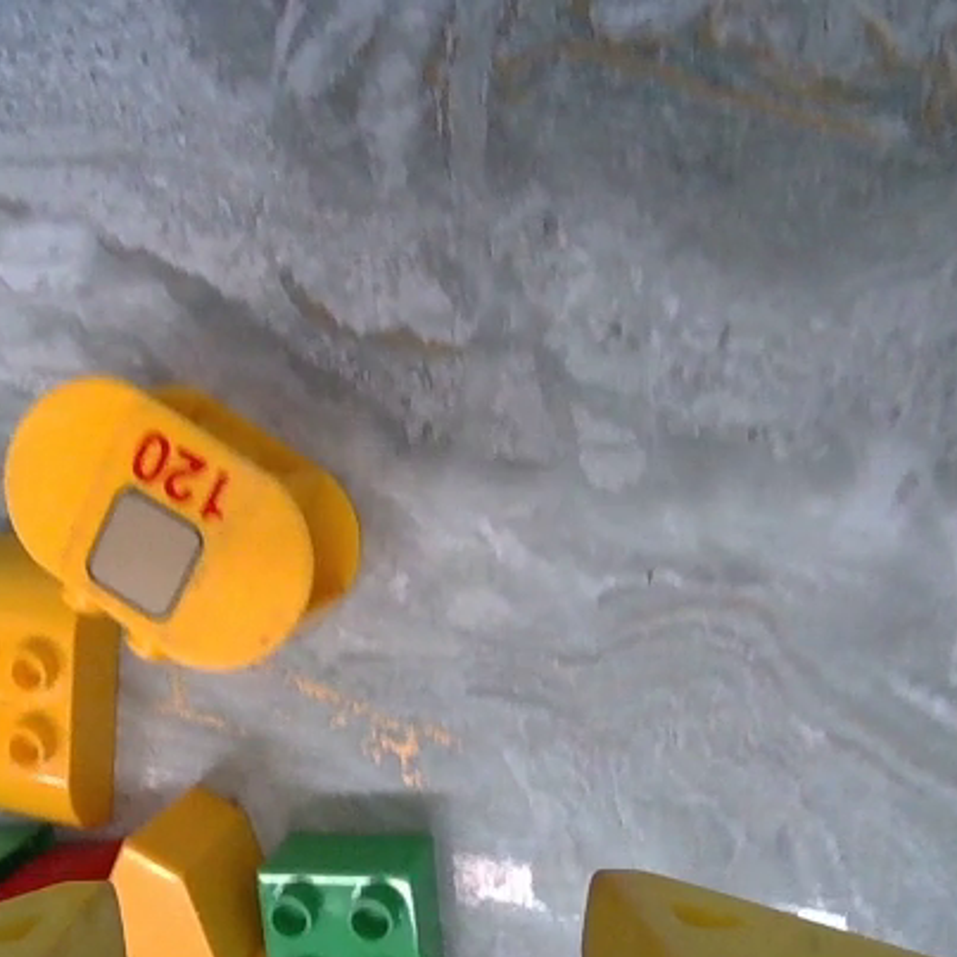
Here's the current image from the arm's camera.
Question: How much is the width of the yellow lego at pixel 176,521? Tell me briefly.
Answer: Just about 6.4 cm.

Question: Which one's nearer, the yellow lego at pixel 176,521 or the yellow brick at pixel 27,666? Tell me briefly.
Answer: The yellow lego is nearer the lens.

